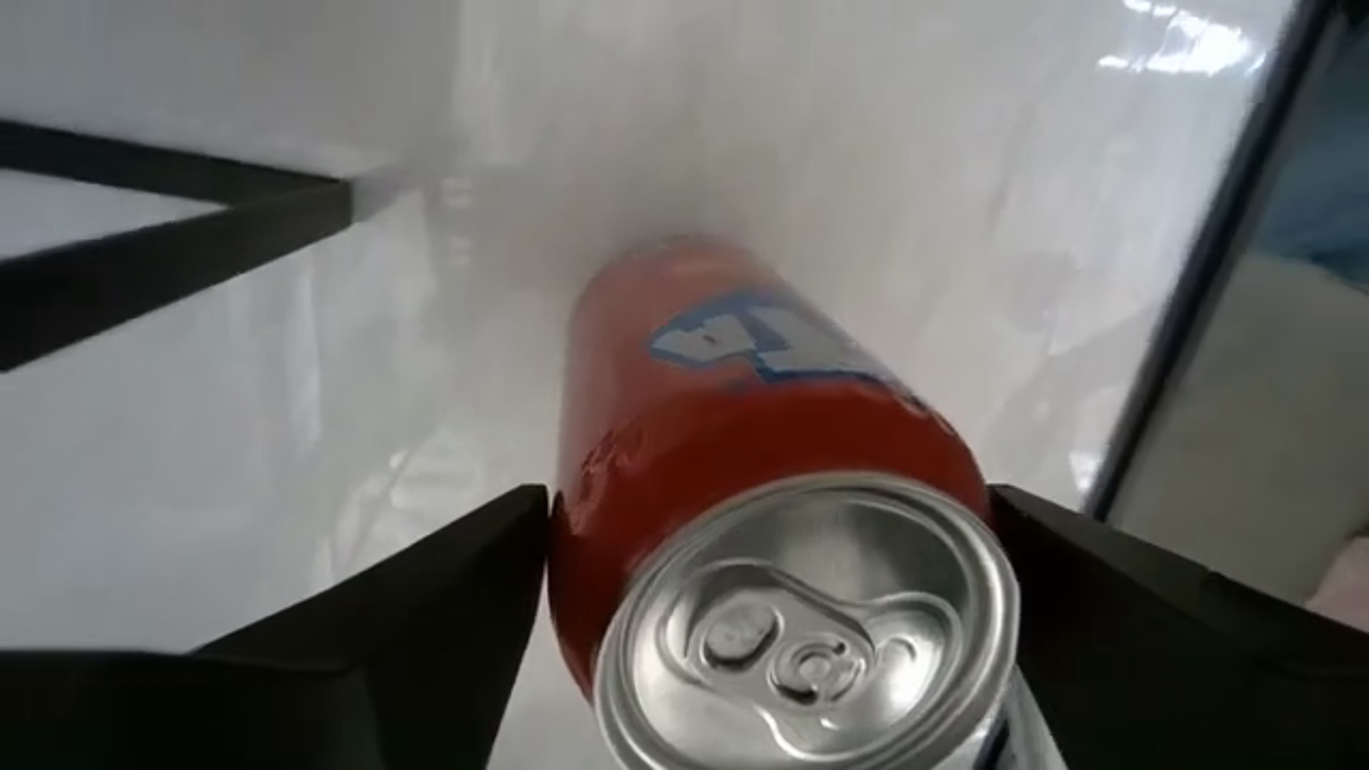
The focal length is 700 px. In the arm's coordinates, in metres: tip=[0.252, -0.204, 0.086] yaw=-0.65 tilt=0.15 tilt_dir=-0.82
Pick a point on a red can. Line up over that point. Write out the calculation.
Red can: at (749, 430)
Going straight down, the gripper lands at: (755, 513)
Offset right in the image ≈ -0.007 m
Offset up in the image ≈ 0.025 m
Image right, in the arm's axes = (cos(yaw), sin(yaw)) = (cos(-0.65), sin(-0.65)) = (0.796, -0.605)
Image up, in the arm's axes = (-sin(yaw), cos(yaw)) = (0.605, 0.796)
Move = offset right × image right + offset up × image up = -0.007 × (0.796, -0.605) + 0.025 × (0.605, 0.796) = (0.010, 0.024) m
New position = tip + move = (0.252, -0.204) + (0.010, 0.024) = (0.262, -0.180) m
Length of the move = √(0.010² + 0.024²) = 0.026 m
Already lined up (within 0.02 m)? 0.026 ≥ 0.02, so no
